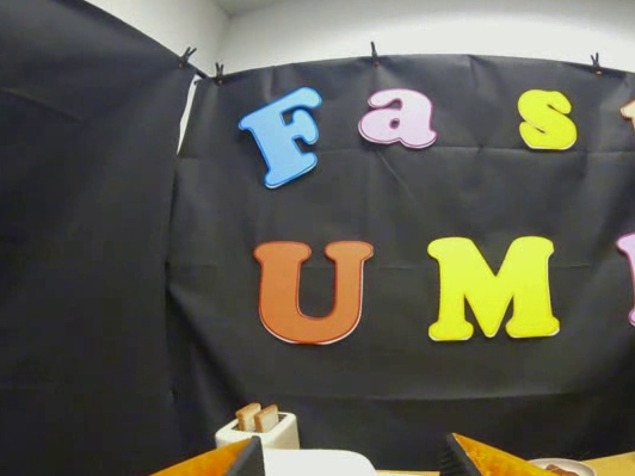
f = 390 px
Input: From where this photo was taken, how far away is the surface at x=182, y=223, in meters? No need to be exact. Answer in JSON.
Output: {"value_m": 1.07}
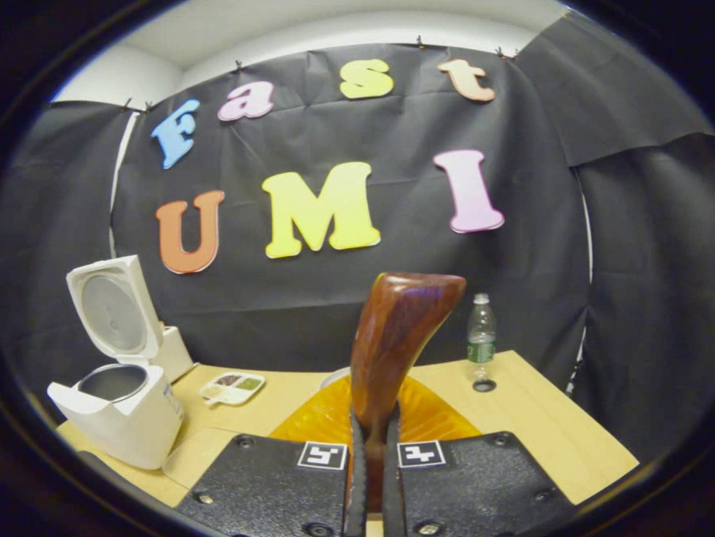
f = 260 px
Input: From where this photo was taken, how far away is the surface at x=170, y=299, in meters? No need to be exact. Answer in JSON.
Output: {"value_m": 0.74}
